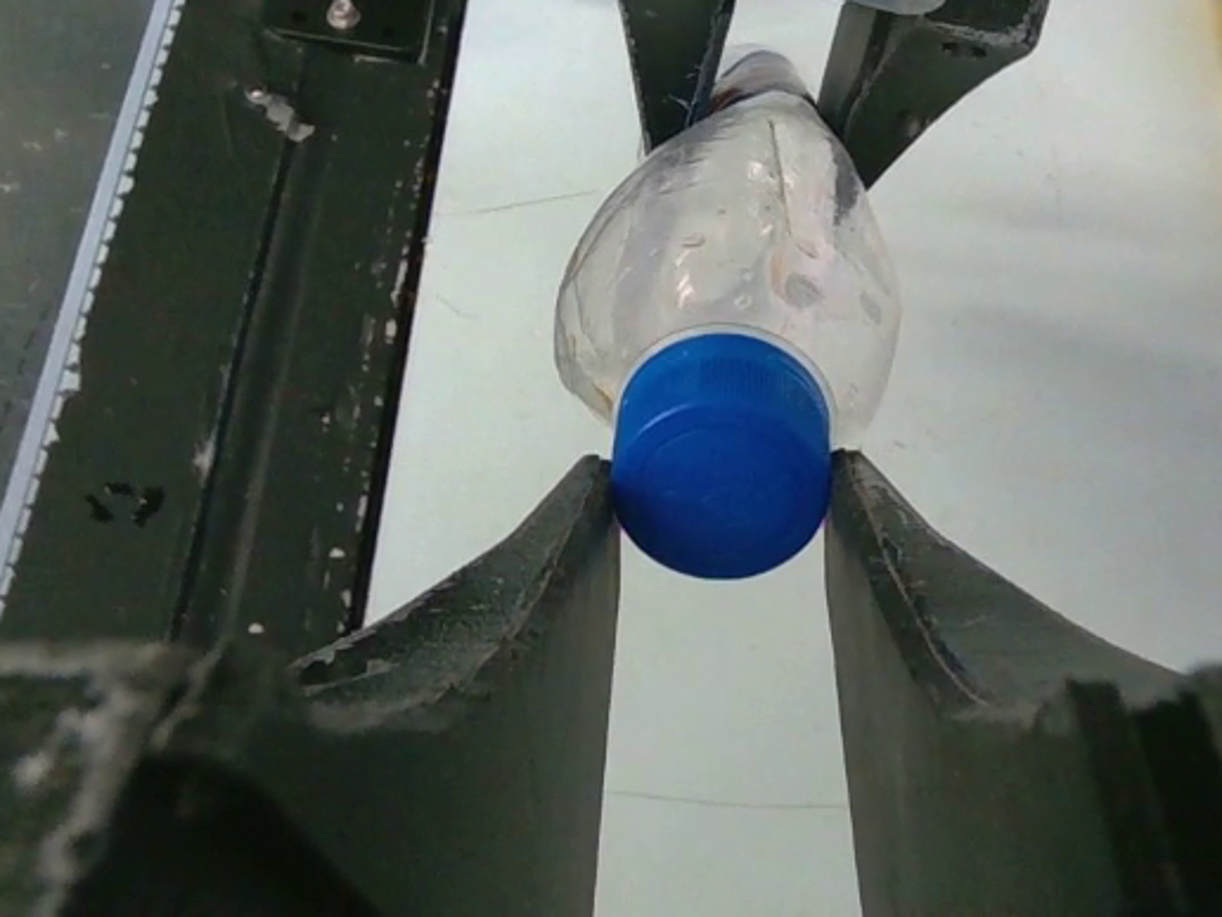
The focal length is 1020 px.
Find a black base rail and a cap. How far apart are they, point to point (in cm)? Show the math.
Black base rail: at (306, 207), depth: about 44.0 cm
Cap: at (723, 451), depth: about 13.2 cm
Difference across the image: about 19.6 cm
Depth difference = 44.0 - 13.2 = 30.8 cm
Distance = sqrt(difference across the image^2 + depth difference^2) = sqrt(19.6^2 + 30.8^2) = 36.5 cm
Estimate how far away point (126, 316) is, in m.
0.406
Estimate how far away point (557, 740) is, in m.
0.096
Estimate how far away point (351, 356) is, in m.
0.423
